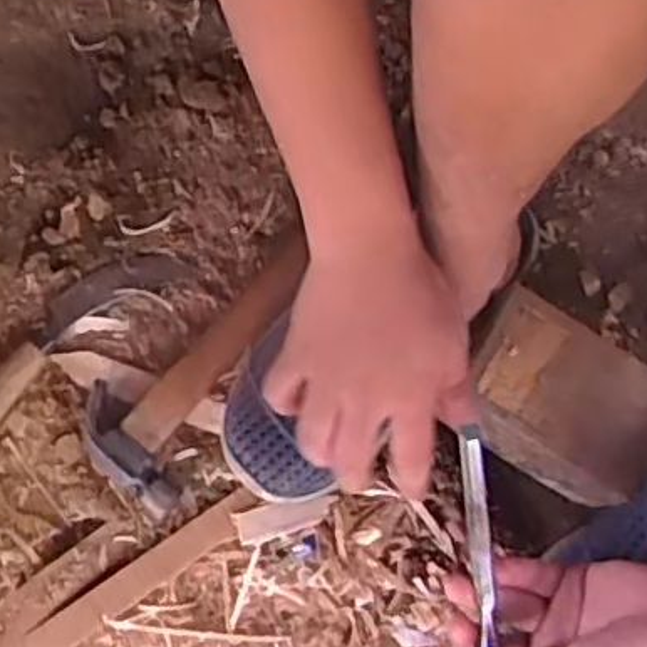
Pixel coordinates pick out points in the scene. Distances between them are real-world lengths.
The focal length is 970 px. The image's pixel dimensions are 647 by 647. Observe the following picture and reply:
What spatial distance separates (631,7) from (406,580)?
40.8cm

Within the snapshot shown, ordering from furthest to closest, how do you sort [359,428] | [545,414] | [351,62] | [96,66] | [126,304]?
[96,66], [126,304], [545,414], [359,428], [351,62]

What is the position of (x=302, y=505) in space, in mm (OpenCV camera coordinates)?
(-14, 118, 631)

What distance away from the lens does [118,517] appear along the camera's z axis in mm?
645

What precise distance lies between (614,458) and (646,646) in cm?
12.9

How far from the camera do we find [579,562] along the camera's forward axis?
0.562 metres

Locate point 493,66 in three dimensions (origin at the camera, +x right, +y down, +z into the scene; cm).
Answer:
(6.5, -9.9, 37.6)

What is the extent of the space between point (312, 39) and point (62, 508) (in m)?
0.376

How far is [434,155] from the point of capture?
46.2 centimetres

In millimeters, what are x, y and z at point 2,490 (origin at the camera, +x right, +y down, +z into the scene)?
(-216, 113, 643)

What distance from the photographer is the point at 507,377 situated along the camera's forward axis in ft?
1.963

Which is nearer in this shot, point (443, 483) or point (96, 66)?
point (443, 483)

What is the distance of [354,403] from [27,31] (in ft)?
1.373

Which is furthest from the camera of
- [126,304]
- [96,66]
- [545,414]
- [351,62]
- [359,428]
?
[96,66]

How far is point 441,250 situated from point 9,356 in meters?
0.314

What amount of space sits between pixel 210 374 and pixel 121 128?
20.0 cm

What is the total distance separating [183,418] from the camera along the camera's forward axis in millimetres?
647

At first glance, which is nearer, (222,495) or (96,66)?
(222,495)

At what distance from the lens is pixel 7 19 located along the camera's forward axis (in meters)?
0.737

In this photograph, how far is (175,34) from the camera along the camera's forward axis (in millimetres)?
736

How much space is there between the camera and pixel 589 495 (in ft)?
2.027

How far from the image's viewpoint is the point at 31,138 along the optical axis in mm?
718
